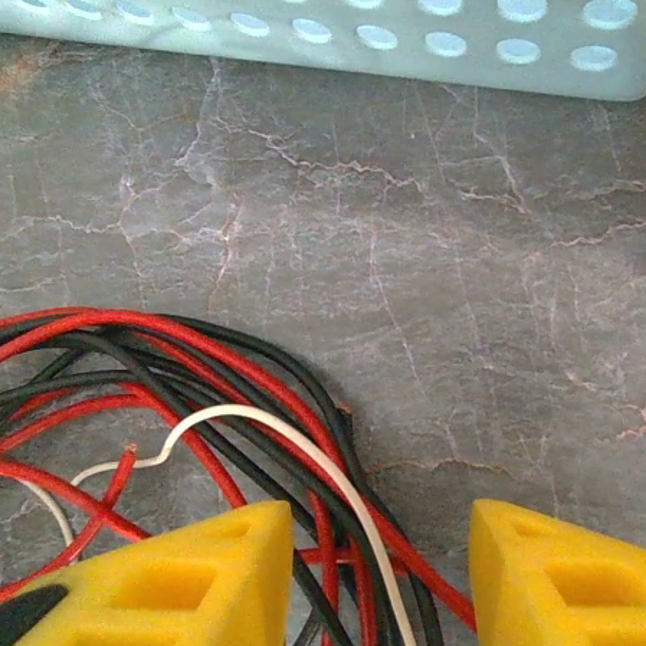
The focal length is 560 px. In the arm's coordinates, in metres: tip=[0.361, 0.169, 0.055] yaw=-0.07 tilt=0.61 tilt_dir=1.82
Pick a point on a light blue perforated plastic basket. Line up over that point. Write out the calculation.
Light blue perforated plastic basket: pixel (573, 35)
Going straight down, the gripper lands at: (417, 485)
Offset right in the picture ≈ 0.035 m
Offset up in the picture ≈ 0.086 m
Picture right, in the arm's axes = (cos(yaw), sin(yaw)) = (cos(-0.07), sin(-0.07)) = (0.998, -0.070)
Picture up, in the arm's axes = (-sin(yaw), cos(yaw)) = (0.070, 0.998)
Move = offset right · picture right + offset up · picture up = 0.035 · (0.998, -0.070) + 0.086 · (0.070, 0.998) = (0.041, 0.083) m
Target = tip + move = (0.361, 0.169) + (0.041, 0.083) = (0.402, 0.252) m
Distance to move = √(0.041² + 0.083²) = 0.093 m
Lined up to begin with (within 0.02 m)? 0.093 ≥ 0.02, so no
